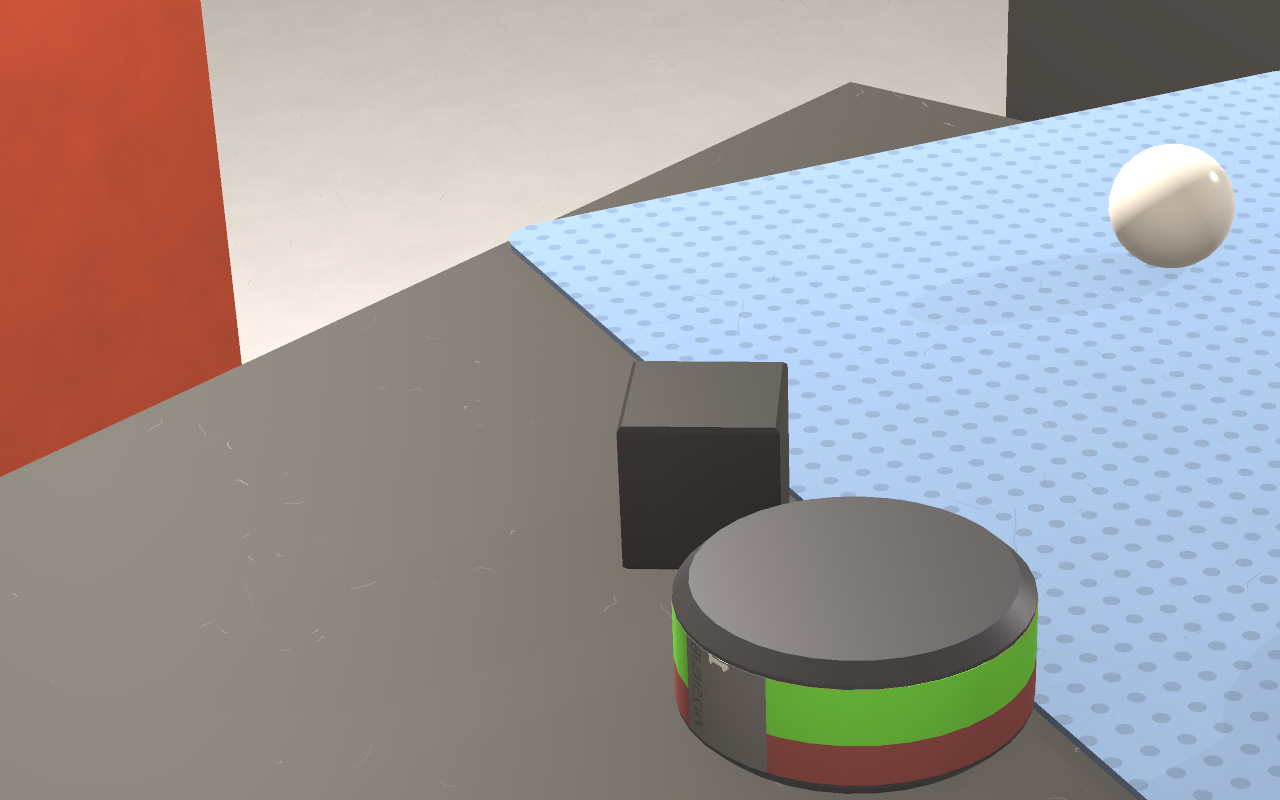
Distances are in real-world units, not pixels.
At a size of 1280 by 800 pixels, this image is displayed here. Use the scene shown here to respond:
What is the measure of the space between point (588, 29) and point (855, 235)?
2.809m

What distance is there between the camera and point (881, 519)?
0.642 meters

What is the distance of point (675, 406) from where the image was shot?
692 millimetres

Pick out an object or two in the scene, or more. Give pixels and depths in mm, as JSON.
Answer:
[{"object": "ball", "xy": [1171, 206], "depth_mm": 836}, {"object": "cube", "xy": [698, 453], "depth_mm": 682}]

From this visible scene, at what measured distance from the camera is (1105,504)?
718 millimetres

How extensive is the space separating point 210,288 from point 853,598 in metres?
1.431

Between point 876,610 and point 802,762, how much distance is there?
39 mm

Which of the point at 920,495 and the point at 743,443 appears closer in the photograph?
the point at 743,443

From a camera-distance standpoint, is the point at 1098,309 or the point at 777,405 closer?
the point at 777,405

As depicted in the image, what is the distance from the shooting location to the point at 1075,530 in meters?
0.706

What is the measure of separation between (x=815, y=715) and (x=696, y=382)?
140mm

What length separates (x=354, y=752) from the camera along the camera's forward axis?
627 mm

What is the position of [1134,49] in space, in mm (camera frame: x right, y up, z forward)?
(575, 408, 3094)

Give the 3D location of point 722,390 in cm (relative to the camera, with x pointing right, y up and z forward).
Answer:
(2.2, 0.2, 69.9)

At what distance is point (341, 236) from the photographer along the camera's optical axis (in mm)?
3016

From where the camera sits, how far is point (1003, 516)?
0.714 m

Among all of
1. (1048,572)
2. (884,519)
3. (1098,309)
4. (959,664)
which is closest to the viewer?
(959,664)

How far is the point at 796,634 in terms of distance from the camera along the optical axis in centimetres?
59.5
